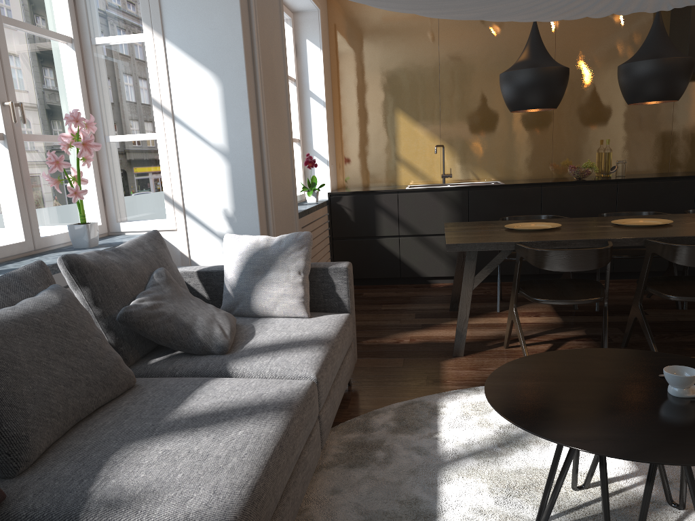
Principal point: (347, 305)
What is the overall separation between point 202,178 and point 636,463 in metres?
2.64

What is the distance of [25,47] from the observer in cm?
4111

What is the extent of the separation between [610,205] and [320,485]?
4.11 meters

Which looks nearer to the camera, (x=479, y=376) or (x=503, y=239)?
(x=479, y=376)

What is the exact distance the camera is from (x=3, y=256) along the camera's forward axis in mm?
2752

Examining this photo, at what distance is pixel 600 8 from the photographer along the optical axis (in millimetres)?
1183

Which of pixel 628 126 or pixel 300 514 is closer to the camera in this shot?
pixel 300 514

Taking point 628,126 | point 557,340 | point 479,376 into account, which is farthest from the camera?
point 628,126

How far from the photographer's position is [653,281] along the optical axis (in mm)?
3440

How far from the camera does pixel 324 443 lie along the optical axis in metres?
2.32

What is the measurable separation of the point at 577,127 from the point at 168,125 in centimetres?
402

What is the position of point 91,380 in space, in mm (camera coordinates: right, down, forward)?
(-807, 237, 1889)

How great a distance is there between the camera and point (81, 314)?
79.5 inches

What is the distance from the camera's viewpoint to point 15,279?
203 centimetres

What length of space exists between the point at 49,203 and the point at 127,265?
4570cm

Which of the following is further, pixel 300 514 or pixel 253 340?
pixel 253 340

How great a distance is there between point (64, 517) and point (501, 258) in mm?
2722

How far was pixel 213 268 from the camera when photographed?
10.6 ft

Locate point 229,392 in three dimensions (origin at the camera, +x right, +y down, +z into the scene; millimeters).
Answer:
(-403, 295, 2040)

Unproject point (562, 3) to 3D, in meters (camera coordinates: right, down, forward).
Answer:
(0.41, -0.57, 1.13)

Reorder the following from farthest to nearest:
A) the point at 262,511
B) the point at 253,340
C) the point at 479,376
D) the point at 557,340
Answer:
the point at 557,340
the point at 479,376
the point at 253,340
the point at 262,511

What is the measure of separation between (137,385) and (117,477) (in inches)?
26.7

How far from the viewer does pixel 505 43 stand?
18.5 ft
